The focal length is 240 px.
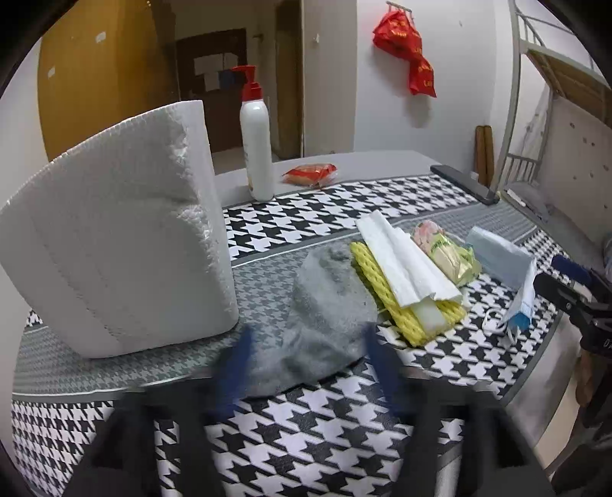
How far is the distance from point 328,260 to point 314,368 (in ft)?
0.322

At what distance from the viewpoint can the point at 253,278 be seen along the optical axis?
22.2 cm

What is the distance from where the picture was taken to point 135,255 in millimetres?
104

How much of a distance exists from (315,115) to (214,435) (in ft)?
6.463

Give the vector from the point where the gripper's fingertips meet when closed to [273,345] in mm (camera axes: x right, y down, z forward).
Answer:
(-26, 25, 40)

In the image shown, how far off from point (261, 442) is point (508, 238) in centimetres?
41.1

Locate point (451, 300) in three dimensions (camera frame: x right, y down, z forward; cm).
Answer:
(12.0, 2.9, 16.9)

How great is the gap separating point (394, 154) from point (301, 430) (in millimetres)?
602

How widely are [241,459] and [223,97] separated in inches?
153.61

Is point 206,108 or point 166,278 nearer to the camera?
point 166,278

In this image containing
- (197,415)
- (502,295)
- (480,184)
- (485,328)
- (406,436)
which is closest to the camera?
(197,415)

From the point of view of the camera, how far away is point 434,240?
0.201m

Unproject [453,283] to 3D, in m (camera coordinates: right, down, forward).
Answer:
(0.126, 0.015, 0.176)

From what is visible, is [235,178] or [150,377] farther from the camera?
[235,178]

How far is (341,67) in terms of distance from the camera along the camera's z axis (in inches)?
41.23

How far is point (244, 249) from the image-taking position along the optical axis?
253 mm

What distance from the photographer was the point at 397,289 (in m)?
0.176

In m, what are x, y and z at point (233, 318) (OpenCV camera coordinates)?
(-0.056, 0.040, 0.170)

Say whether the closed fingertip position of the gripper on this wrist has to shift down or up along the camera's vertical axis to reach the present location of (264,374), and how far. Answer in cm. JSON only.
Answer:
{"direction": "down", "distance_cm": 4.1}

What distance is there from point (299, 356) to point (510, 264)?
24.3 cm

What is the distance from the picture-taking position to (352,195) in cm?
34.4

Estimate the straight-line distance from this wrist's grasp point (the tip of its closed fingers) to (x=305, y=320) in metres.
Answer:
0.048

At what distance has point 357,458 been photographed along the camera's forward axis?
0.349 feet

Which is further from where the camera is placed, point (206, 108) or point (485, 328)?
point (206, 108)

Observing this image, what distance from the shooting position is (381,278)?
0.630 ft

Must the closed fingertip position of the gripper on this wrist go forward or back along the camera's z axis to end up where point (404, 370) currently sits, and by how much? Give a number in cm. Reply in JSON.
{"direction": "back", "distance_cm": 5.2}

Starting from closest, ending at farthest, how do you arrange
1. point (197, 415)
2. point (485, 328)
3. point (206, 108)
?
point (197, 415) < point (485, 328) < point (206, 108)
